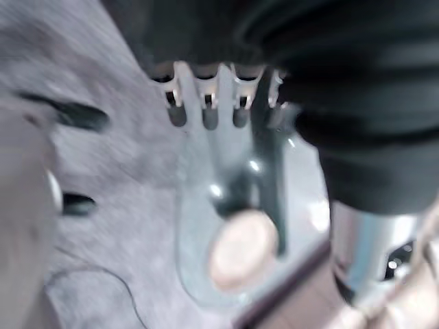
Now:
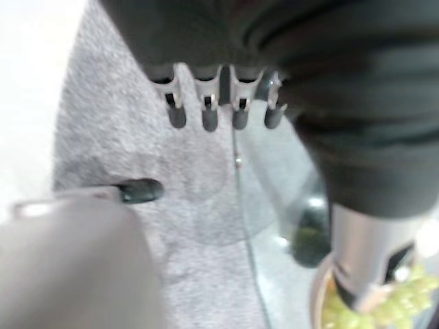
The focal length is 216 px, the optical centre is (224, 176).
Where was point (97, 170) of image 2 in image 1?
[49, 88]
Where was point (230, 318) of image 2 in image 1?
[154, 254]
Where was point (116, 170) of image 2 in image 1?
[71, 94]
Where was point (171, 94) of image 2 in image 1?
on the gripper
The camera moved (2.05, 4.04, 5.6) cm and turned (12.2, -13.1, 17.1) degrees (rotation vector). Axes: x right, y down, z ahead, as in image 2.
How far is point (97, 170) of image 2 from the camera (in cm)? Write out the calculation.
In image 1: (49, 88)
Lens distortion: small
Corrected for the turn = (49, 88) rotated by (-12.2, 13.1, -17.1) degrees = (115, 184)
Parallax in x = 115 - 97 = 18 px
Pixels from centre = 115 - 224 = -109 px
Depth = (focal length · move right - pixels from centre · move ahead) / parallax = (216 · 2.05 - (-109) · 5.6) / 18 = (442.8 - (-610.4)) / 18 = 1053.2 / 18 = 58.5 cm
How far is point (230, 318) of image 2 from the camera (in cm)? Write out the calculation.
In image 1: (154, 254)
Lens distortion: small
Corrected for the turn = (154, 254) rotated by (-12.2, 13.1, -17.1) degrees = (235, 318)
Parallax in x = 235 - 230 = 5 px, too small to triangulate
Depth by eye ≈ 70.8 cm
